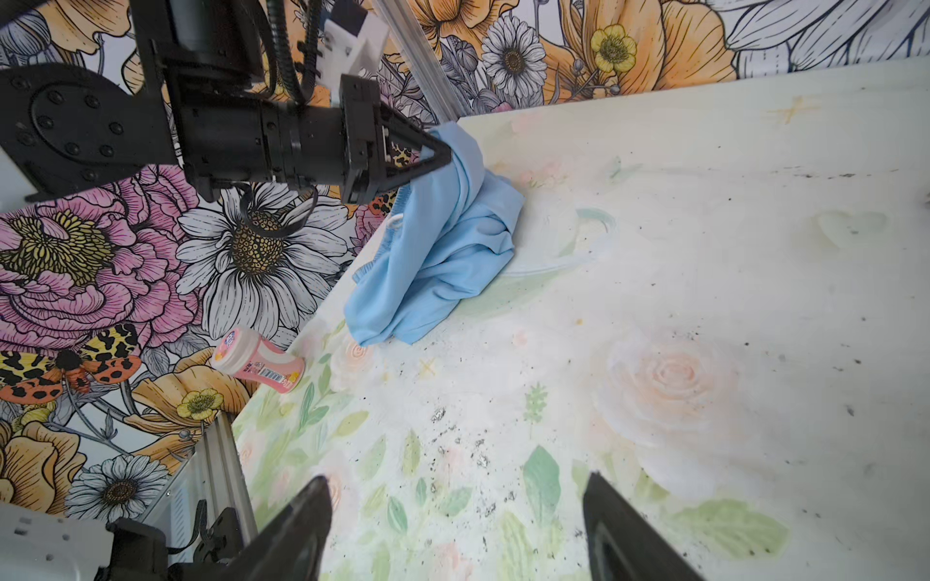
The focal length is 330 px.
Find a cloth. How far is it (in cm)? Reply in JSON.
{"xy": [447, 245], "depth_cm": 37.8}
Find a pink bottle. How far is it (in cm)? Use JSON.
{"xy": [247, 358], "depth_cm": 44.5}
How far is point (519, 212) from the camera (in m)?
0.436
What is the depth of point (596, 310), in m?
0.307
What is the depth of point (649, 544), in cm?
6.7
